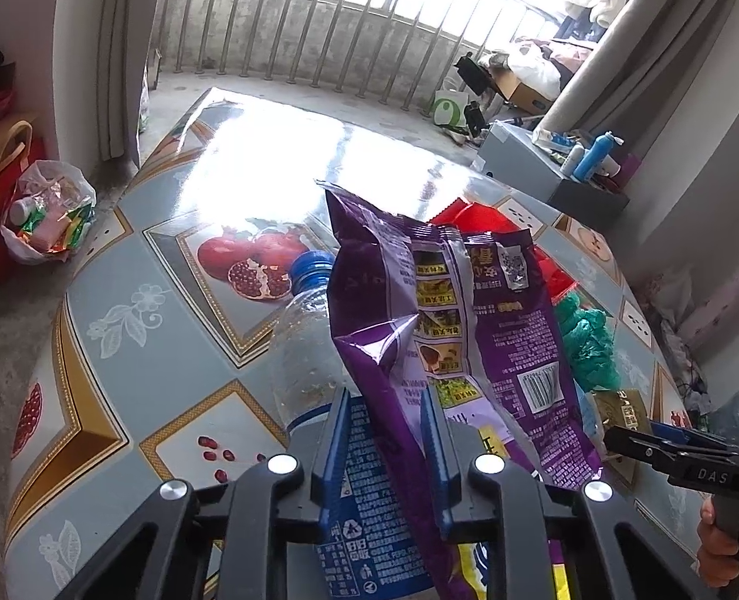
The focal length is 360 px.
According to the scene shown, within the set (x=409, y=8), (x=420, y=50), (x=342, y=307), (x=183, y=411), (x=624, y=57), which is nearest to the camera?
(x=342, y=307)

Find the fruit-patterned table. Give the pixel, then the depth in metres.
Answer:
(109, 300), 0.185 metres

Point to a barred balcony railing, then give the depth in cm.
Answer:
(361, 47), 180.2 cm

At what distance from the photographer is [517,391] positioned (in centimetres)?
17.6

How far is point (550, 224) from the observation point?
1.484 ft

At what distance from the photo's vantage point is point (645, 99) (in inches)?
39.39

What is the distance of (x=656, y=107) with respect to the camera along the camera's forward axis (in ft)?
3.294

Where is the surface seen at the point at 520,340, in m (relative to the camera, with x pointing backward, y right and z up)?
(-0.193, 0.087, -0.023)

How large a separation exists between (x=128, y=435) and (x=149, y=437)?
12mm

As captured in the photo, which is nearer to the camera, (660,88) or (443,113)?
(660,88)

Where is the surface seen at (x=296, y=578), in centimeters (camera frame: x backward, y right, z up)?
(-12.8, -3.6, -12.9)

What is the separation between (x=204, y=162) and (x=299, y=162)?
102 millimetres

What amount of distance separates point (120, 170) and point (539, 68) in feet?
5.645

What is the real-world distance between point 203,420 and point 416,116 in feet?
7.537

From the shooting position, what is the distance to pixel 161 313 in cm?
19.5

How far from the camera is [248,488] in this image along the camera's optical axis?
0.068 metres

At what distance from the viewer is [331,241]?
0.290 metres

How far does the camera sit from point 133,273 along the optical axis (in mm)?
204

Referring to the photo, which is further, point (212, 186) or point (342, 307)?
point (212, 186)
